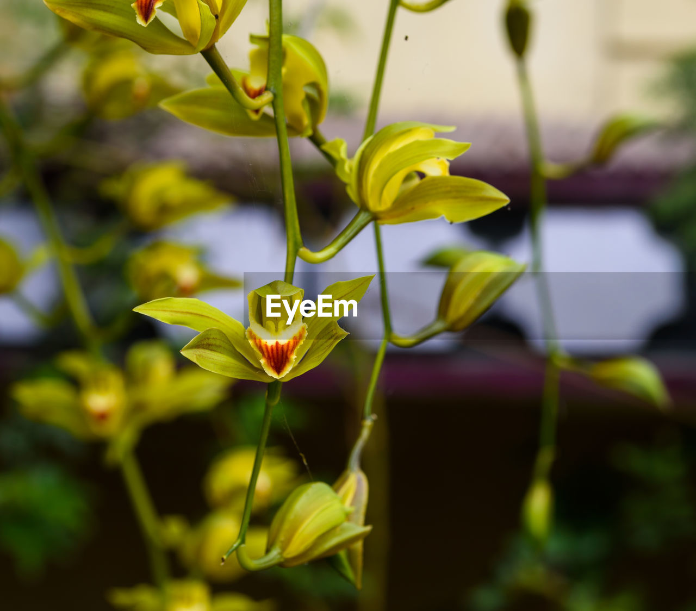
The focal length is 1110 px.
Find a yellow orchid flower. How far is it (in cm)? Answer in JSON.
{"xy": [263, 332], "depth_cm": 18.7}
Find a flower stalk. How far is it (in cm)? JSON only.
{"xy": [541, 280], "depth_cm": 32.9}
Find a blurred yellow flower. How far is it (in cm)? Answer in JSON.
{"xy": [161, 195], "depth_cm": 34.3}
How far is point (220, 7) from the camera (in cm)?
19.1
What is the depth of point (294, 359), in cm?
18.7
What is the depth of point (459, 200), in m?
0.20
